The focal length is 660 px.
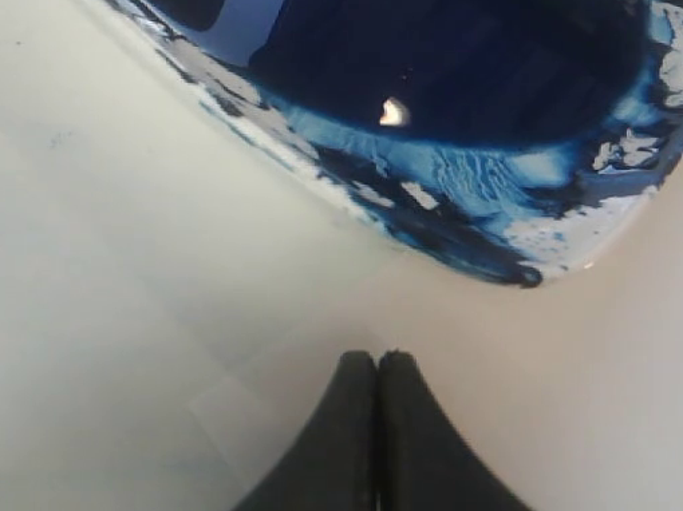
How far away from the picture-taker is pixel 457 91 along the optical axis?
0.172 metres

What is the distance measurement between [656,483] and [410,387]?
0.079 m

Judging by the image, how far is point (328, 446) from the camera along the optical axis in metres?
0.085

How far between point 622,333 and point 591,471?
0.037 meters

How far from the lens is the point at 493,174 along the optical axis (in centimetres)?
15.9

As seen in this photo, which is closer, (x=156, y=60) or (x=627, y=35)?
(x=156, y=60)

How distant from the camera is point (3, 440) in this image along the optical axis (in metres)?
0.105

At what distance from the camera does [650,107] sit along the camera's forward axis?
0.632 feet

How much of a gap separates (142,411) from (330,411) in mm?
38

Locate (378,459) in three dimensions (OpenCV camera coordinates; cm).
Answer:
(0.5, 2.9, 9.5)

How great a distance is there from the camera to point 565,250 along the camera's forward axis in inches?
5.35

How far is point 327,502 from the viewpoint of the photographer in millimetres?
73

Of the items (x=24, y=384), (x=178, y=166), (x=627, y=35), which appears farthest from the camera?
(x=627, y=35)

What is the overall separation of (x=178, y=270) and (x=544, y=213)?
0.083 m

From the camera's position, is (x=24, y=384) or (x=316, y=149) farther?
(x=316, y=149)

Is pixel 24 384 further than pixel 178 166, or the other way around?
pixel 178 166

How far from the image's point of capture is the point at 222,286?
12.9 centimetres

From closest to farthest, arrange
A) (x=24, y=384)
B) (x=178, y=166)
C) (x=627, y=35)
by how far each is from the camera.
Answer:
(x=24, y=384), (x=178, y=166), (x=627, y=35)

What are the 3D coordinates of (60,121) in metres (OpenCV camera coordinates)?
(-0.055, -0.027, 0.133)

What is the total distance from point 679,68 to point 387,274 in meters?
0.133

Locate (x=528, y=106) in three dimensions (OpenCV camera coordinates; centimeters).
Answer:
(5.2, -4.1, 18.0)

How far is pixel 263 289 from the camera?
13.2cm
